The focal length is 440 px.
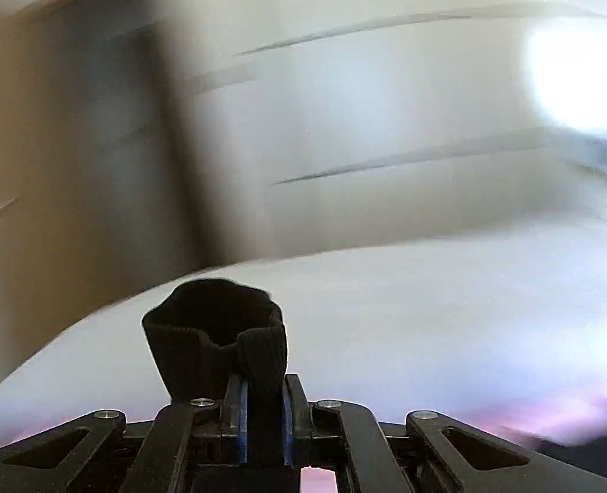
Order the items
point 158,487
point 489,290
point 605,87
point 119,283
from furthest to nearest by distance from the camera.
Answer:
point 119,283 > point 605,87 > point 489,290 > point 158,487

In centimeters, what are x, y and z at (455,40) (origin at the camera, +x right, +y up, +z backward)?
(59.2, 79.6, -147.7)

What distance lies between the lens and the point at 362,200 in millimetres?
1770

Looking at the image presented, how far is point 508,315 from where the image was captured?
0.495 metres

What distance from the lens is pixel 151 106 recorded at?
181.3cm

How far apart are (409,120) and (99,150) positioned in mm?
1441

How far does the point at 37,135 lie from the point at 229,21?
0.970m

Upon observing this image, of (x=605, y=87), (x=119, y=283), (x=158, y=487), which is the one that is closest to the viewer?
(x=158, y=487)

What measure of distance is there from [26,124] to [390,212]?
1.610 meters

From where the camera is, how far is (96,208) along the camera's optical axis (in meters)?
2.005

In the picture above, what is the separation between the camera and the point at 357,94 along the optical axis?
1.637 metres

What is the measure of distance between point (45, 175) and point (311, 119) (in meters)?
1.172

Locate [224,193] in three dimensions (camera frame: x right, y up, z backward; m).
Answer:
(-0.343, 0.235, -1.883)

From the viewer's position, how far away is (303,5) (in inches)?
60.90

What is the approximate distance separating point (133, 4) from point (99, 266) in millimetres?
1258

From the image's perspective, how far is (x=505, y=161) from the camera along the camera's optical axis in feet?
5.212

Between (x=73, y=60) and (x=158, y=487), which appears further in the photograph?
(x=73, y=60)

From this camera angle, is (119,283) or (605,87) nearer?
(605,87)

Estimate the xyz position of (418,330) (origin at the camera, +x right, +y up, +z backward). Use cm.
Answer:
(13.9, -9.9, -50.8)

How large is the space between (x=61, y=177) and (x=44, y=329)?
0.708m

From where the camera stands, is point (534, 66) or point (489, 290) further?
point (534, 66)

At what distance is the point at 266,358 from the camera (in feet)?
0.381

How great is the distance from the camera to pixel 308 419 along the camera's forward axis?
96 millimetres
